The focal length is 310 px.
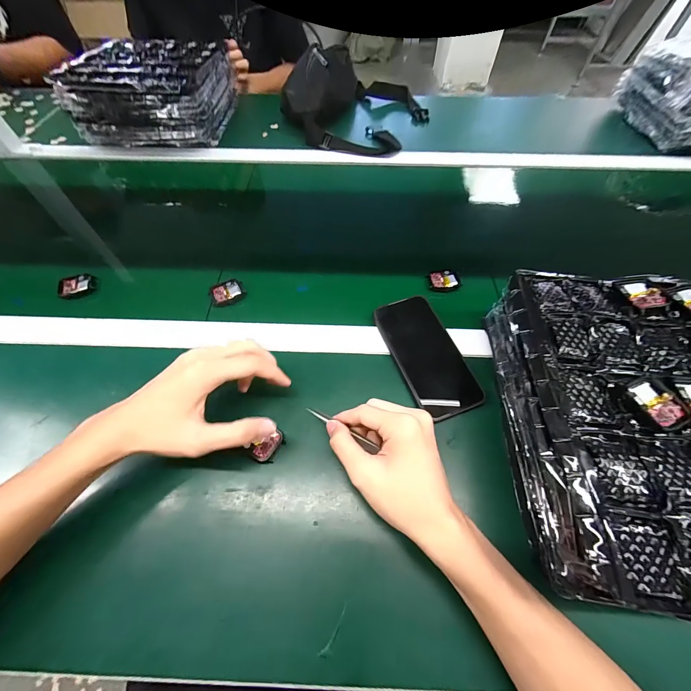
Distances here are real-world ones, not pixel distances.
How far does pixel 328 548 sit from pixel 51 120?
108.7cm

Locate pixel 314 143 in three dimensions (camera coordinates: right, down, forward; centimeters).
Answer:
(-6.5, -42.4, 64.4)

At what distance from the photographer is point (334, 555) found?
0.284m

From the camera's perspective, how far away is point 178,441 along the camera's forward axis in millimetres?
253

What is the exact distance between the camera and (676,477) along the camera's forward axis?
0.224 metres

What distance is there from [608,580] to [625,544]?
2.9cm

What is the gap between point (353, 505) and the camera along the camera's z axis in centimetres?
30.4

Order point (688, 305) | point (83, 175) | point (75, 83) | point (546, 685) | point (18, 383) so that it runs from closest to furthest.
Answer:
point (546, 685) < point (688, 305) < point (18, 383) < point (75, 83) < point (83, 175)

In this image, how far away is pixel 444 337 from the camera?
38.9 centimetres

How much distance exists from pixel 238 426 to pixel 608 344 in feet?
1.146

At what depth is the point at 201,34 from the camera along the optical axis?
2.836ft

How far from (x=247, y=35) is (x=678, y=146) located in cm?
110.1

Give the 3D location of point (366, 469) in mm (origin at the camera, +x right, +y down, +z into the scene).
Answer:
(18, 107, 265)

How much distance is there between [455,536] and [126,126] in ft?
2.857

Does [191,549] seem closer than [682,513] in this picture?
No

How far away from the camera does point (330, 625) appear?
0.258 metres

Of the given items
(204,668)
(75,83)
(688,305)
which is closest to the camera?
(204,668)

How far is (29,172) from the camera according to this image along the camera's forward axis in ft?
2.184

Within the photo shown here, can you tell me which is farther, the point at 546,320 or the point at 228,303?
the point at 228,303

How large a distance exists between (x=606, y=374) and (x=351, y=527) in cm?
27.3

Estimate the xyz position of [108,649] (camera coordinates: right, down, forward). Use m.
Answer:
(-0.200, 0.256, 0.259)

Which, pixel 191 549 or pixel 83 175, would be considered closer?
pixel 191 549

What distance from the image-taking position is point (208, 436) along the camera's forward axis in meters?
0.256
